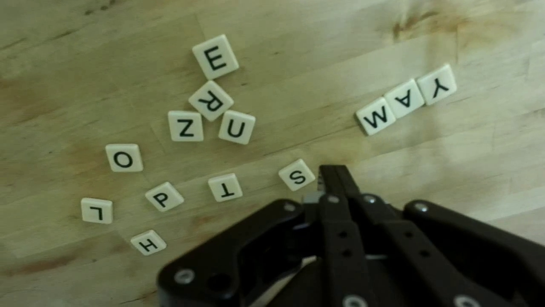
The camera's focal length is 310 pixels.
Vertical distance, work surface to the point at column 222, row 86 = 0.0 centimeters
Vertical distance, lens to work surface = 17.2 centimeters
